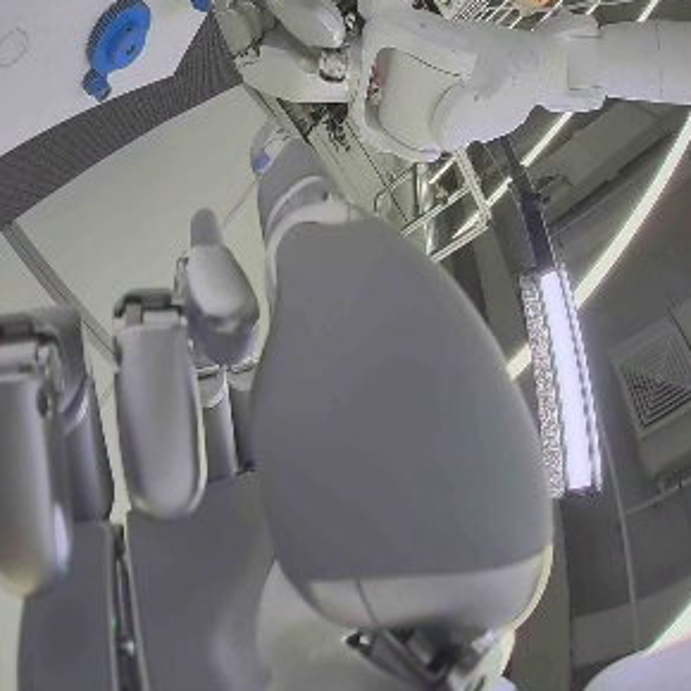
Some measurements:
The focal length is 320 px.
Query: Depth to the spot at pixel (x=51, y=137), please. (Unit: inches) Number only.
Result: 7.5
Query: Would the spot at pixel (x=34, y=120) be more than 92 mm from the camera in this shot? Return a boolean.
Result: True
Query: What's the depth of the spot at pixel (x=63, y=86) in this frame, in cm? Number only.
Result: 15.7
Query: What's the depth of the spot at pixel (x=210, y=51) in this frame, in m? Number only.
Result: 0.367
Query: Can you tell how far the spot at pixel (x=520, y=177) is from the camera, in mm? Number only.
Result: 662
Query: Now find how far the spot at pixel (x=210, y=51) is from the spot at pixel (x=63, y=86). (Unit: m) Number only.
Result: 0.285
